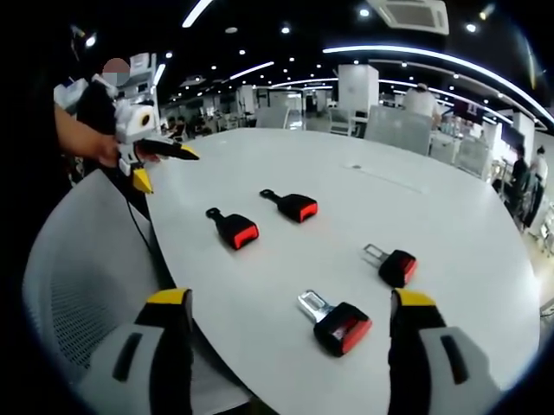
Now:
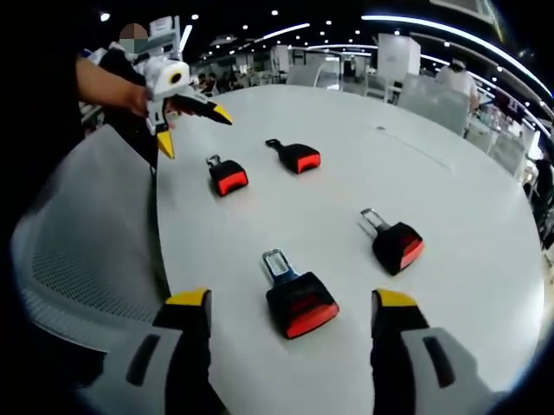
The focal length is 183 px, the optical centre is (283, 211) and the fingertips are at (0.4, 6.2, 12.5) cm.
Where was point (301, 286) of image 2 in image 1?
[340, 314]
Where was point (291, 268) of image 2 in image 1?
[326, 302]
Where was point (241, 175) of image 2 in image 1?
[253, 229]
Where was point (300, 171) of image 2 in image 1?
[302, 220]
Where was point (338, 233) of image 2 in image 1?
[349, 269]
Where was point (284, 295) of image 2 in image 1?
[328, 324]
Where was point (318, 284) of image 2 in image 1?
[354, 309]
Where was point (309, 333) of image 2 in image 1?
[353, 348]
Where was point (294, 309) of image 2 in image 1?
[339, 333]
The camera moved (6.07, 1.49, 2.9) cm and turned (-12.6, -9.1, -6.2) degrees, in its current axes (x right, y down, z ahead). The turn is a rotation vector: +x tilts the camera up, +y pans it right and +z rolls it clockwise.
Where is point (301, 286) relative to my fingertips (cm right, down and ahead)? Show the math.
Match in image 1: (340, 314)
Lens distortion: too large to triangulate
Depth ≈ 13.8 cm
Right of the camera ≈ 1.5 cm
Down from the camera ≈ 6.0 cm
Offset = (right, down, depth) − fingertips = (1.5, 6.0, 13.8) − (0.4, 6.2, 12.5) = (1.1, -0.2, 1.3) cm
Between the fingers? maybe
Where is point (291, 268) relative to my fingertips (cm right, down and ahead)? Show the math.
Match in image 1: (326, 302)
Lens distortion: large, but it has little effect on this depth
Without the rotation = (326, 302) rotated by (12.6, 9.1, 6.2) degrees = (345, 264)
Disparity in x = 345 − 291 = 54 px
Pixels from centre = 345 − 283 = 62 px
Depth = (focal length × move right − pixels from centre × move ahead) ÷ disparity = (183 × 6.07 − 62 × 2.9) ÷ 54 = (1110.81 − 179.8) ÷ 54 = 931.01 ÷ 54 = 17.2 cm
Right of the camera ≈ 0.8 cm
Down from the camera ≈ 5.5 cm
Offset = (right, down, depth) − fingertips = (0.8, 5.5, 17.2) − (0.4, 6.2, 12.5) = (0.4, -0.7, 4.7) cm
Between the fingers? no
